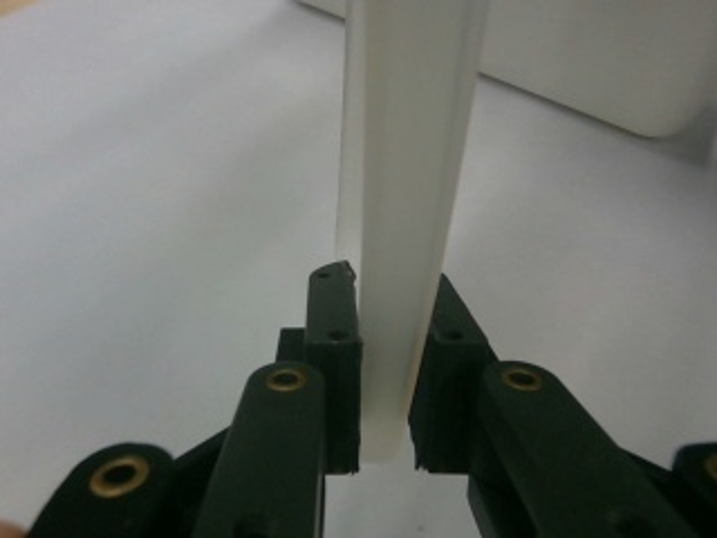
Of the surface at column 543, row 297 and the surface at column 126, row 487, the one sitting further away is the surface at column 543, row 297.
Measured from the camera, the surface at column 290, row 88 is 28.0 centimeters away.
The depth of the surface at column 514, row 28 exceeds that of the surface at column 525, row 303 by 5.5 centimeters.
